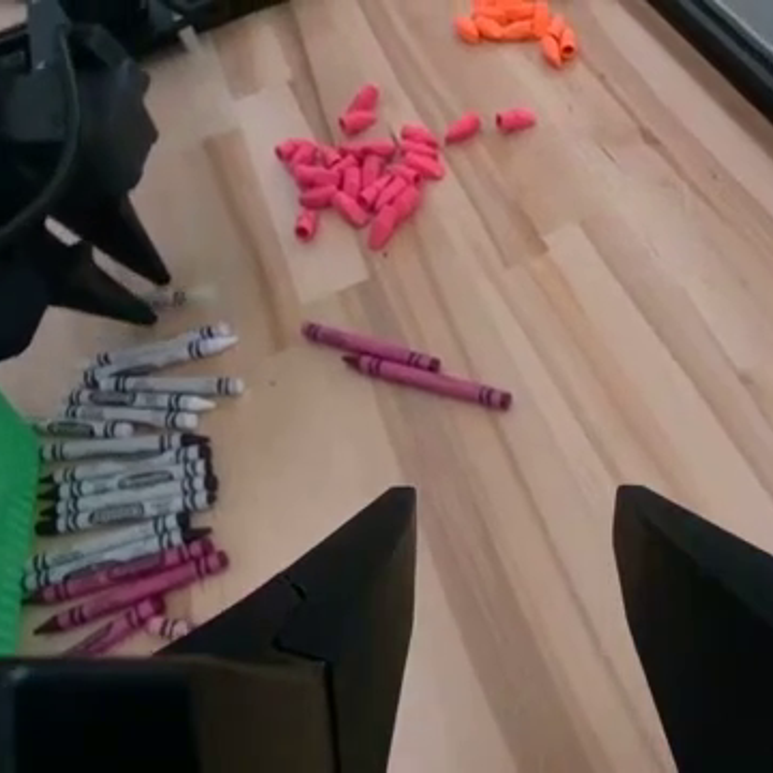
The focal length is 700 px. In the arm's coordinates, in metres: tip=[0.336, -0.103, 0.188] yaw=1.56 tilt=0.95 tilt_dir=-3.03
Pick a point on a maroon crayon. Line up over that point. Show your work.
Maroon crayon: pixel (321, 333)
Going straight down, the gripper lands at: (564, 711)
Offset right in the picture ≈ -0.113 m
Offset up in the picture ≈ 0.186 m
Picture right, in the arm's axes = (cos(yaw), sin(yaw)) = (cos(1.56), sin(1.56)) = (0.011, 1.000)
Picture up, in the arm's axes = (-sin(yaw), cos(yaw)) = (-1.000, 0.011)
Move = offset right × picture right + offset up × picture up = -0.113 × (0.011, 1.000) + 0.186 × (-1.000, 0.011) = (-0.187, -0.111) m
New position = tip + move = (0.336, -0.103) + (-0.187, -0.111) = (0.149, -0.214) m
Distance to move = √((-0.187)² + (-0.111)²) = 0.217 m
Already lined up (within 0.02 m)? 0.217 ≥ 0.02, so no
